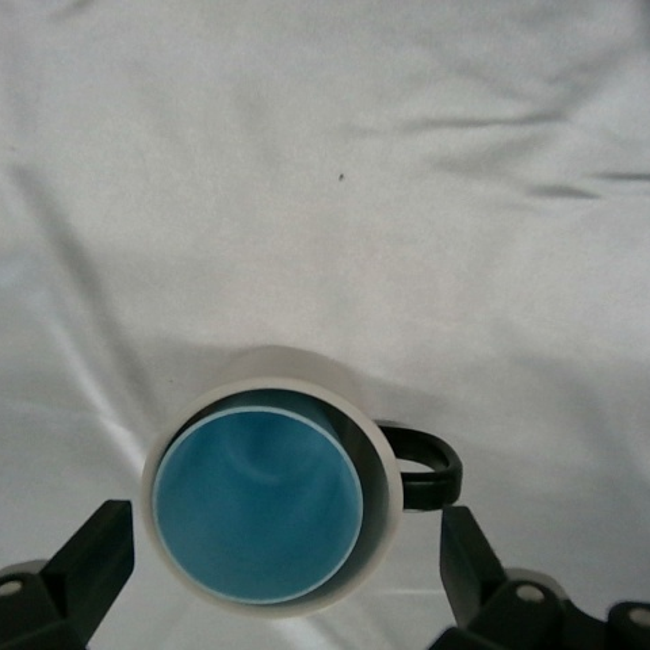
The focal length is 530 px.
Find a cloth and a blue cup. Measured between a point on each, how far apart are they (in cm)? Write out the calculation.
Cloth: pixel (481, 203), depth ~ 25.8 cm
Blue cup: pixel (257, 490), depth ~ 24.8 cm
Offset across the image ~ 17.6 cm
Depth offset = 25.8 - 24.8 = 1.0 cm
Straight-line distance = sqrt(offset across the image**2 + depth offset**2) = sqrt(17.6**2 + 1.0**2) = 17.6 cm
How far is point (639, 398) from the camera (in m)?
0.273
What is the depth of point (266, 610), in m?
0.206
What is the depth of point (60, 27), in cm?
24.3
